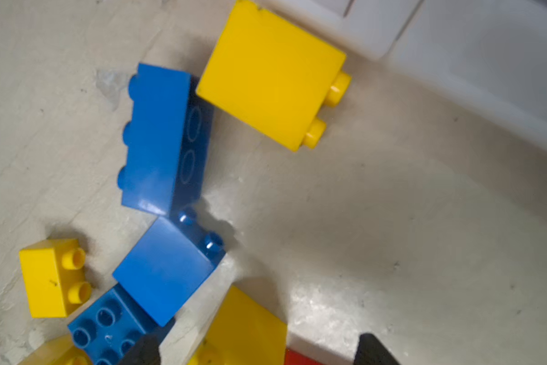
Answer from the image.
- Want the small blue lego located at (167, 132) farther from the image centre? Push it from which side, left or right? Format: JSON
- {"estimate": "right"}
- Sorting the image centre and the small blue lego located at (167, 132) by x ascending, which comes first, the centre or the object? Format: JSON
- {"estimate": "the object"}
